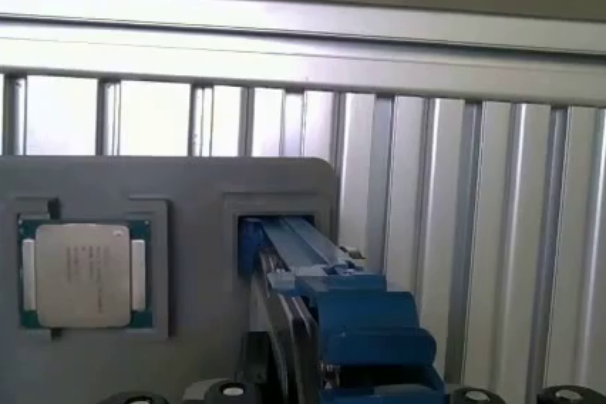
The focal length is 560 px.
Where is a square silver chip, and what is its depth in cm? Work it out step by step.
Position in the image: (81, 256)
Edge pixels: (82, 224), (82, 327)
Apparent span = 327 − 224 = 103 px
Actual span ≈ 4.3 cm
Distance from the camera = focal length × actual span ÷ apparent span = 560 × 4.3 ÷ 103 = 23.4 cm
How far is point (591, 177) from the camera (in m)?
0.255
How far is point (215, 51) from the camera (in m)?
0.241
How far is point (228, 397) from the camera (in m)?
0.101
